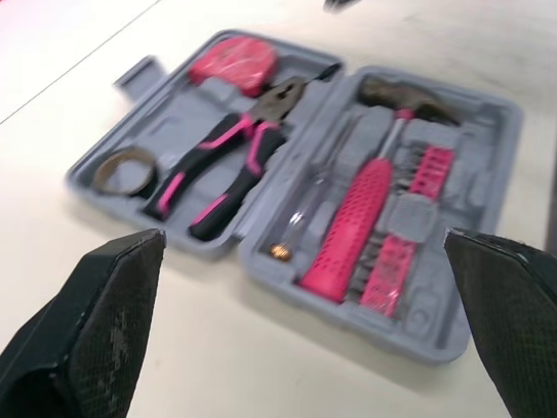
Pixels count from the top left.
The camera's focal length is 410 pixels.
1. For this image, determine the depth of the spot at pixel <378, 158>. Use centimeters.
roughly 25.8 centimeters
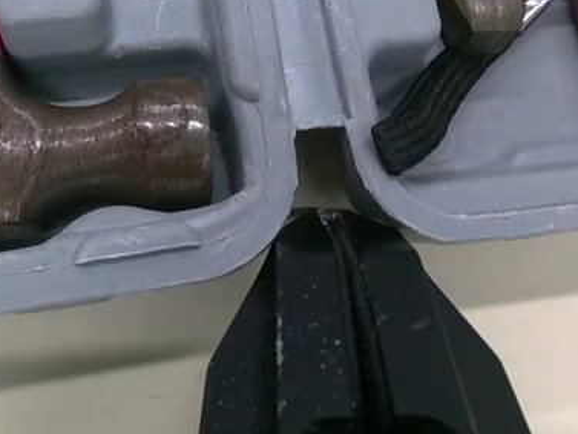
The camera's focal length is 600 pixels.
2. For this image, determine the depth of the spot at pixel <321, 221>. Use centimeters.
roughly 9.1 centimeters
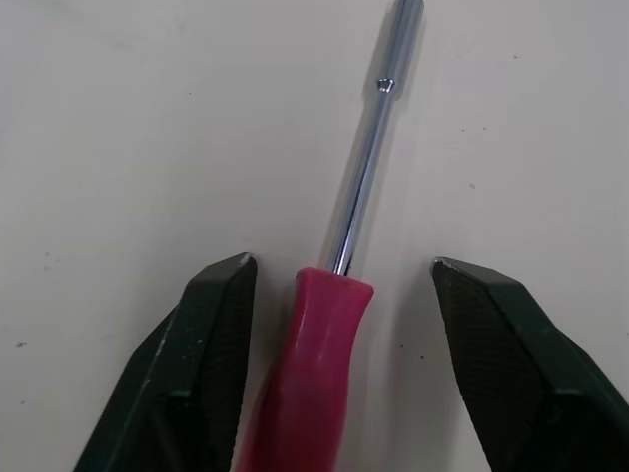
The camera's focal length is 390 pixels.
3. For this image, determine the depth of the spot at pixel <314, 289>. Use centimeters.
roughly 8.8 centimeters
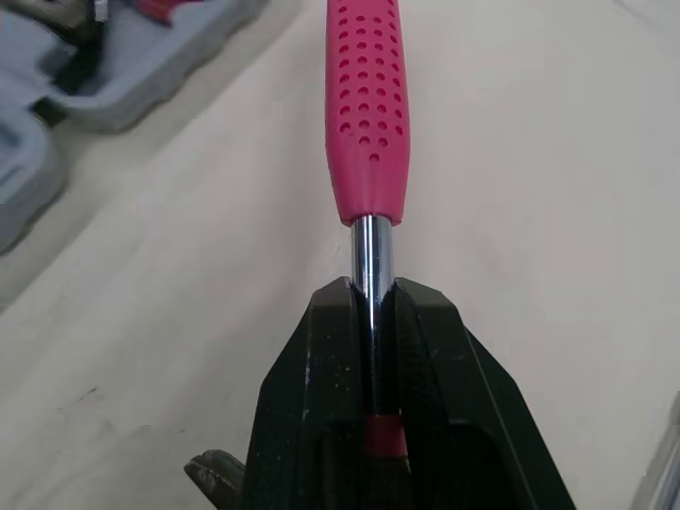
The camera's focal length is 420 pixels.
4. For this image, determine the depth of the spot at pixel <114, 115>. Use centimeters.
roughly 13.6 centimeters
